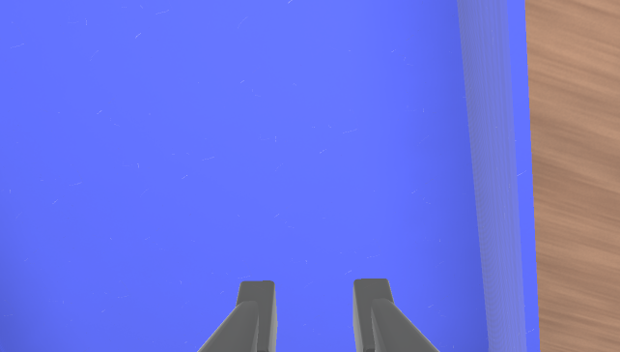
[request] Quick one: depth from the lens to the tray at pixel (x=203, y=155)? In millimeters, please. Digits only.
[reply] 178
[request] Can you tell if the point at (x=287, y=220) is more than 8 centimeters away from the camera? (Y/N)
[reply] Y
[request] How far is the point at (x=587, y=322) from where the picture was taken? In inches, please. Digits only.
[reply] 8.2
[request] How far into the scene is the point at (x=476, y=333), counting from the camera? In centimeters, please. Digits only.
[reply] 20.8
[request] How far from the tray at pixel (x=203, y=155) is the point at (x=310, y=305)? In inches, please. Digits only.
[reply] 3.1
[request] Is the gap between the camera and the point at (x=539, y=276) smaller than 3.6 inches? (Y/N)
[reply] N
